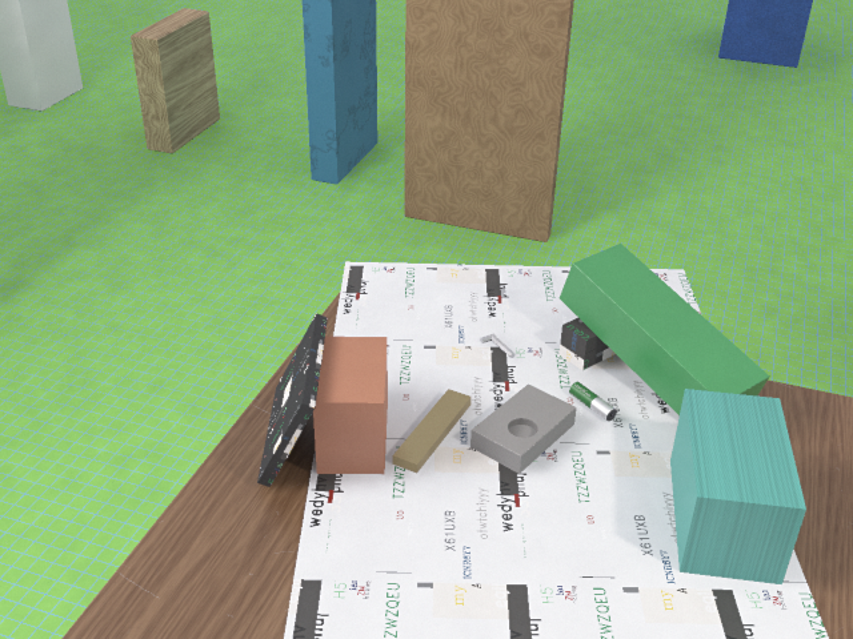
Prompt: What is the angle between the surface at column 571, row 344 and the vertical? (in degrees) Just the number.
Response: 0

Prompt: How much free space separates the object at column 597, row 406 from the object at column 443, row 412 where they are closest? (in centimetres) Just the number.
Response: 9.5

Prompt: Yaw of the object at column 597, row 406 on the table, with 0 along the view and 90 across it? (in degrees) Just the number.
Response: 37

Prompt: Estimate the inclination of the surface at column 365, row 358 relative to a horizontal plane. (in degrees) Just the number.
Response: 0

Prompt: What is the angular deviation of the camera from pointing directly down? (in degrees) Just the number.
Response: 56

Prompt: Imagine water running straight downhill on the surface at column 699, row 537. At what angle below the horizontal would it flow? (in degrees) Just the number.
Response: 90

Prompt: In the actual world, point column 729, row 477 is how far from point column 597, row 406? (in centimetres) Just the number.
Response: 19.3

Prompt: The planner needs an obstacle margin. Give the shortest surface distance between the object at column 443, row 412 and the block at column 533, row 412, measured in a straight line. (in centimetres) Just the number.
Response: 2.6

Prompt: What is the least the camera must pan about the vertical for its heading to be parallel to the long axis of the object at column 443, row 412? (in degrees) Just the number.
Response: 27

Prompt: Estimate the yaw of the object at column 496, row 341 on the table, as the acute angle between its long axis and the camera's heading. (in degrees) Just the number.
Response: 32

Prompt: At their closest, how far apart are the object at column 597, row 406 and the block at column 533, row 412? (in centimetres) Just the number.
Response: 2.4

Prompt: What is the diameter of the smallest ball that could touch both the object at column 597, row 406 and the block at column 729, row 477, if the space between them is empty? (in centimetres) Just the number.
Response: 6.8

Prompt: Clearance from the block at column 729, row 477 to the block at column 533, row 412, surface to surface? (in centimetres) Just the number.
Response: 9.2

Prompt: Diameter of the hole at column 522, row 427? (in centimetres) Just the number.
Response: 2.7

